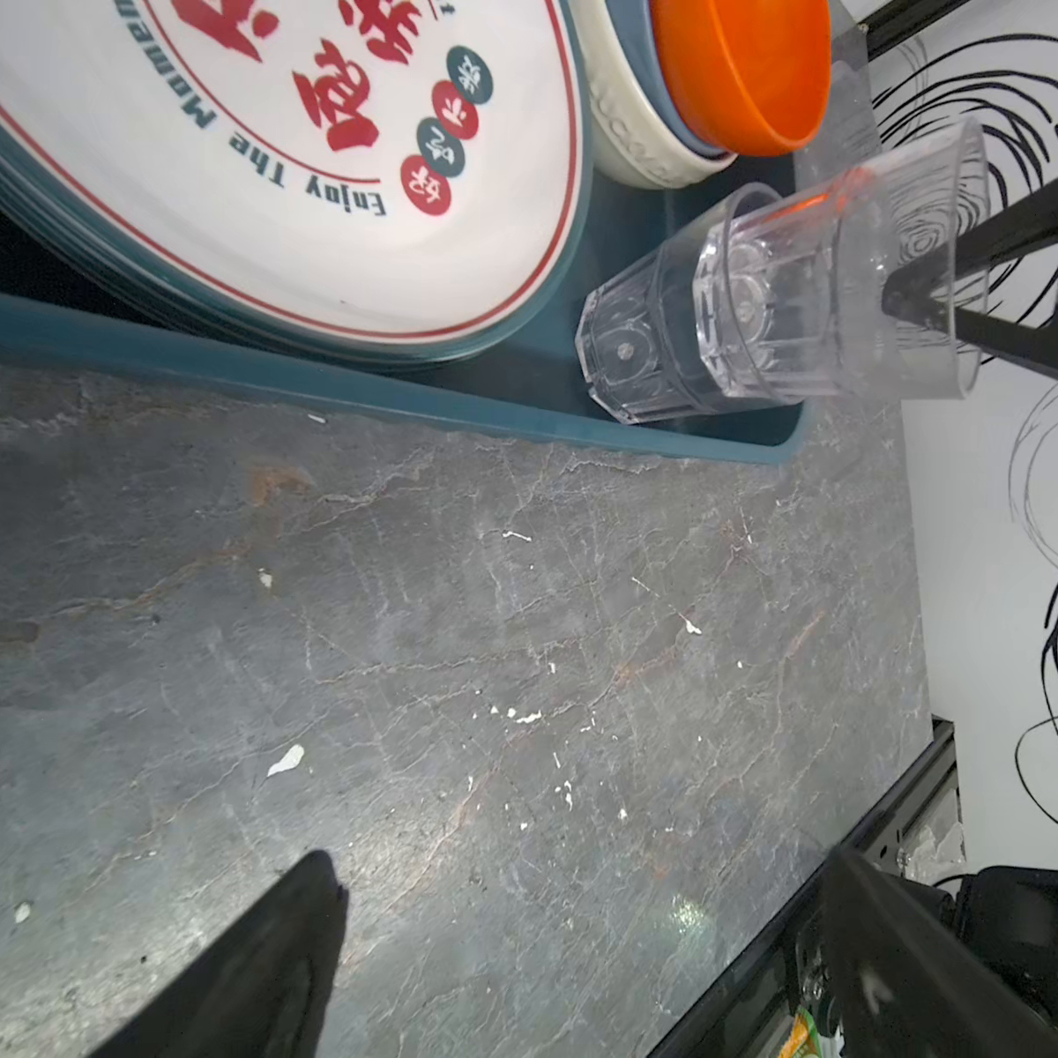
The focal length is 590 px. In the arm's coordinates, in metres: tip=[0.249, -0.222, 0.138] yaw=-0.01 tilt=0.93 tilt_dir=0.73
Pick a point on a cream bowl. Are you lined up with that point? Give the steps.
Cream bowl: pixel (623, 138)
Going straight down, the gripper lands at: (284, 746)
Offset right in the picture ≈ 0.106 m
Offset up in the picture ≈ 0.224 m
Picture right, in the arm's axes = (cos(yaw), sin(yaw)) = (cos(-0.01), sin(-0.01)) = (1.000, -0.010)
Picture up, in the arm's axes = (-sin(yaw), cos(yaw)) = (0.010, 1.000)
Move = offset right × picture right + offset up × picture up = 0.106 × (1.000, -0.010) + 0.224 × (0.010, 1.000) = (0.108, 0.223) m
Goal = tip + move = (0.249, -0.222) + (0.108, 0.223) = (0.357, 0.001) m
Distance to move = √(0.108² + 0.223²) = 0.248 m
Lined up (within 0.02 m)? 0.248 ≥ 0.02, so no
